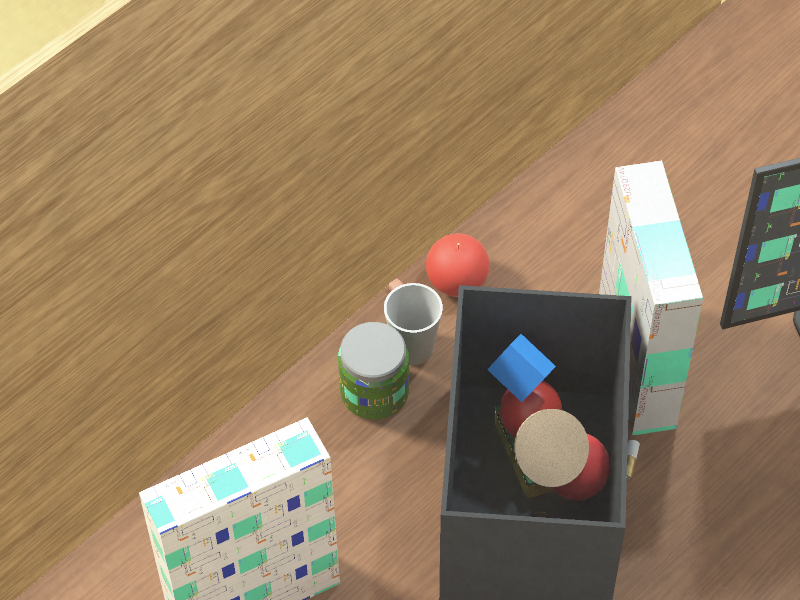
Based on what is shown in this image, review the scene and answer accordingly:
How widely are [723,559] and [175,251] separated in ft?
2.87

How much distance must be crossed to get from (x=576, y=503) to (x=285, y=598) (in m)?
0.37

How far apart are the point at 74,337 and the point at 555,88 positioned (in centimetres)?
104.0

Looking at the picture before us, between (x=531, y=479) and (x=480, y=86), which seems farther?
(x=480, y=86)

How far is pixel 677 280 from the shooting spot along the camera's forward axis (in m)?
2.32

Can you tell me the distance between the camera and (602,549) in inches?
90.06

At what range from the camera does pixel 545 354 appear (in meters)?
2.52

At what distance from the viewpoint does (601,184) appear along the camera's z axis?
2.76 metres

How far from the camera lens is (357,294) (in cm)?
336.7

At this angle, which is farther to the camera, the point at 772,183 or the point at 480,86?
the point at 480,86

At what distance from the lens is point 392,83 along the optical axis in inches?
118.71

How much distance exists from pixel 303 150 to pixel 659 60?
0.52 m

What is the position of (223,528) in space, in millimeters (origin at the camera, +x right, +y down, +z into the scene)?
(-187, 242, 2198)

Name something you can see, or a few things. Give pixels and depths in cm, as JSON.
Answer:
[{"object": "jar", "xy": [373, 370], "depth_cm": 248.9}, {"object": "box", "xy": [654, 291], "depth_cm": 231.7}]

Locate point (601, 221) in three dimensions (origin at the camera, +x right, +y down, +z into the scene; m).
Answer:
(0.265, -0.103, 2.731)

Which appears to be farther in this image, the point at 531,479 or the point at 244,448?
the point at 531,479

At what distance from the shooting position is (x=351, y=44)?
285.8cm

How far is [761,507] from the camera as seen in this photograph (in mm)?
2498
